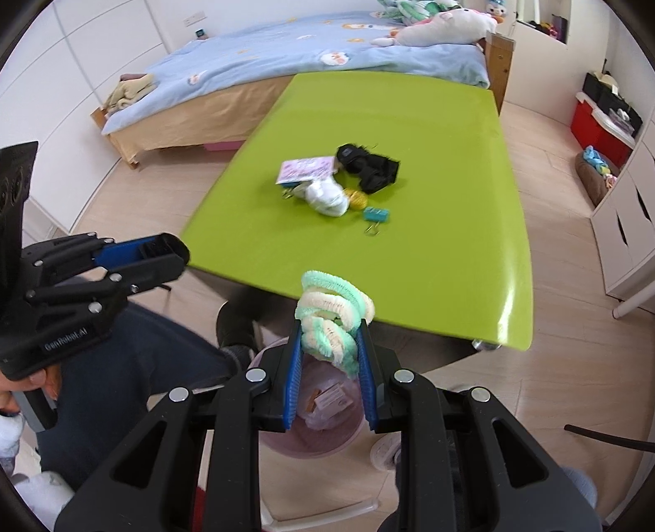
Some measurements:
Along the depth axis, the pink bin at [322, 415] lies beyond the yellow ball at [355, 199] by 20.3 centimeters.
The spot at [391, 231] lies at roughly 26.9 centimeters from the camera.
When the spot at [424, 349] and the spot at [327, 316] are compared by distance to the camera, the closer is the spot at [327, 316].
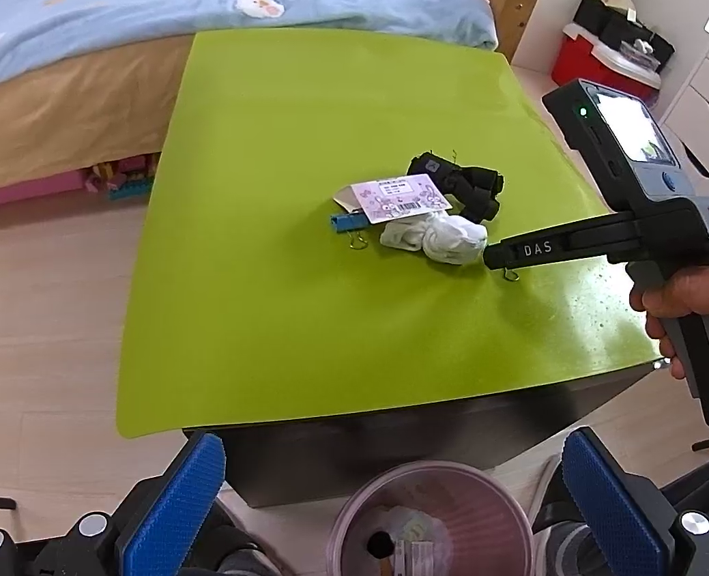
Along the depth axis, the spot at [578, 553] lies beyond the spot at [277, 415] by 15.8 centimeters.
The spot at [391, 12] lies at roughly 58.6 centimeters from the camera.
When the spot at [620, 567] and the pink bin at [430, 562] are compared by distance to the camera, the closer is the spot at [620, 567].
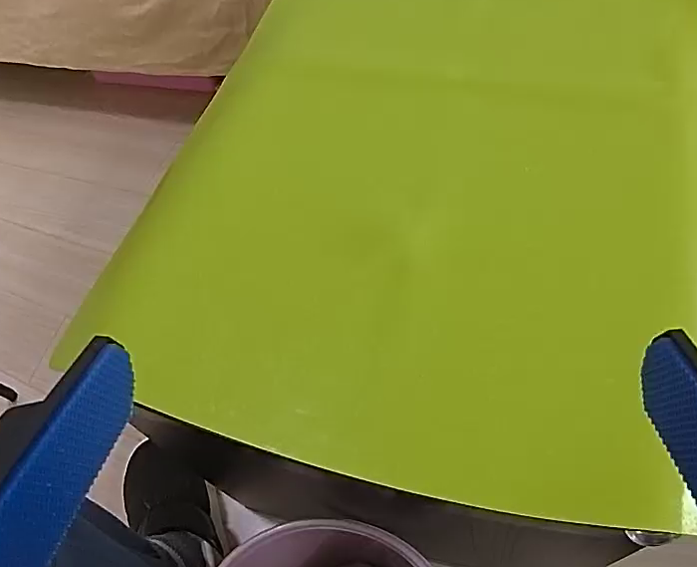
Along the depth axis, the spot at [355, 73] lies beyond the green table at [464, 202] by 9.9 centimeters.
The spot at [112, 248] lies at roughly 99.2 centimeters from the camera.
When the spot at [240, 264] and the spot at [139, 146] are compared by distance to the camera, the closer is the spot at [240, 264].
